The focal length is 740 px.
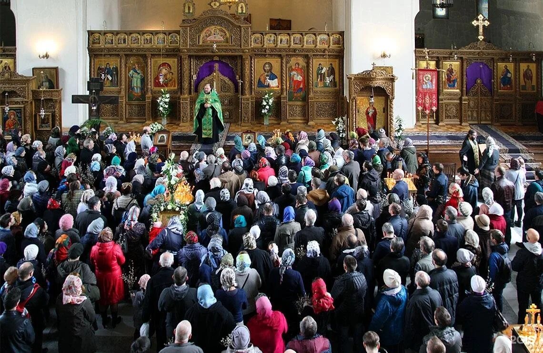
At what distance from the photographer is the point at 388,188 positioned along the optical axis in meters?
14.0

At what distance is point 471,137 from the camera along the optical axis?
16.4 m

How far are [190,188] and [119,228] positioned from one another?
11.2ft

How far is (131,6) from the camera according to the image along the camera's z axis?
28375mm

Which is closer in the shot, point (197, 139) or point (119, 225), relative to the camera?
point (119, 225)

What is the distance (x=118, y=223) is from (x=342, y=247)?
3.90 meters

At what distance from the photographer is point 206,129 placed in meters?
21.1

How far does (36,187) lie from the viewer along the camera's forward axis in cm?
1305

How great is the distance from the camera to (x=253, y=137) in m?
20.3

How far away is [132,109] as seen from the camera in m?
25.5

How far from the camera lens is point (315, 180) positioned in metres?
12.9

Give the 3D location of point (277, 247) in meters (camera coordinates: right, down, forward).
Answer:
(0.08, 0.97, 10.12)

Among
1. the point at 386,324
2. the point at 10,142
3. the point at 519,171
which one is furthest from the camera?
the point at 10,142

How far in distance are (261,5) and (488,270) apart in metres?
20.8

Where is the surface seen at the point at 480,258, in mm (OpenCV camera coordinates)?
(2838, 1110, 10070)

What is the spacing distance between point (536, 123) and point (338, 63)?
6988mm

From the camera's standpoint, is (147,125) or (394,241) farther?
(147,125)

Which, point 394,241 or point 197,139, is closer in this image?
point 394,241

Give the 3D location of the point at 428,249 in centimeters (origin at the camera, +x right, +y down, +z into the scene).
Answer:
(202, 94, 952)

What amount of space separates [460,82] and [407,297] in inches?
693

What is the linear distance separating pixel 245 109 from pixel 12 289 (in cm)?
1728

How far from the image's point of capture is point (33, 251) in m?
9.68

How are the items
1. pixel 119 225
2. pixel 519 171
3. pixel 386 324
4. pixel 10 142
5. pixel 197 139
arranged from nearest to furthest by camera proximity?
1. pixel 386 324
2. pixel 119 225
3. pixel 519 171
4. pixel 10 142
5. pixel 197 139
